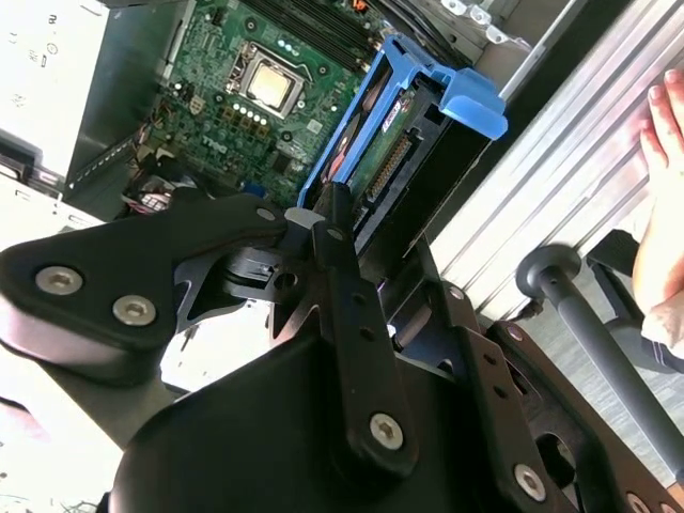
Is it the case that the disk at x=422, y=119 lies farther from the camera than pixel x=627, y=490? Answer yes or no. yes
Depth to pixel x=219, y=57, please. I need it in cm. 39.3 centimeters
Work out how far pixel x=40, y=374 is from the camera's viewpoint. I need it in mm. 63 millimeters
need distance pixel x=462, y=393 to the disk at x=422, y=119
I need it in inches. 3.1 inches
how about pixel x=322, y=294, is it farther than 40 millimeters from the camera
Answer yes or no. yes
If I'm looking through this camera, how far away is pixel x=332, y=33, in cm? 37.8 centimeters
